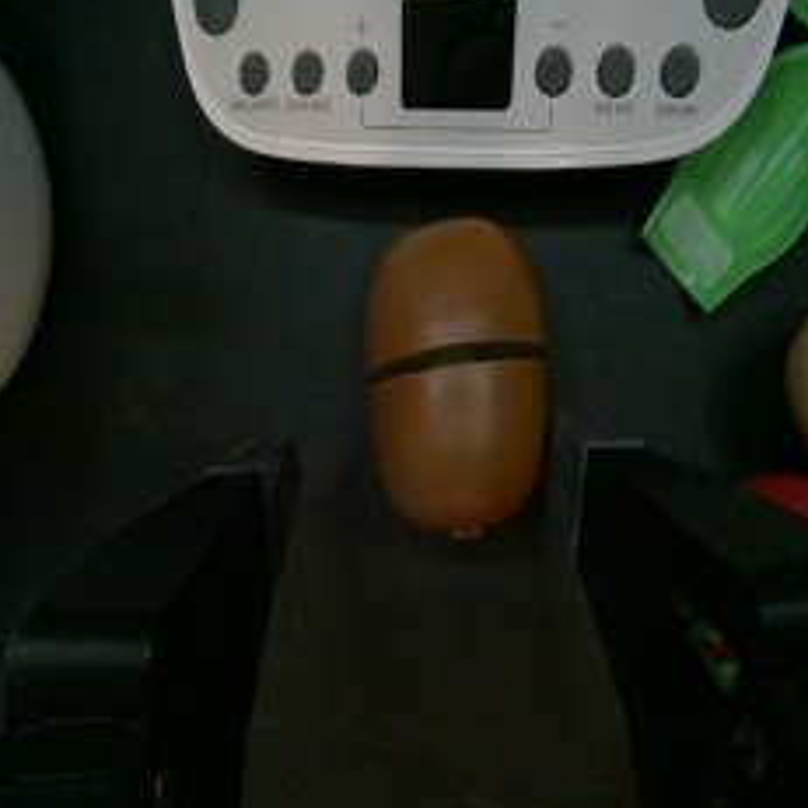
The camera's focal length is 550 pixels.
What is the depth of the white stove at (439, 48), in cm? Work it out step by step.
Actual size ≈ 14.9 cm
Edges: (183, 48), (771, 48)
Size in pixels = 771 - 183 = 588 px
Depth = focal length × actual size / size in pixels = 550 × 14.9 / 588 = 13.9 cm
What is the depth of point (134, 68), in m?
0.181
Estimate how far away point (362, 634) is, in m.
0.173
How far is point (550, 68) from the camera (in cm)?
13.8
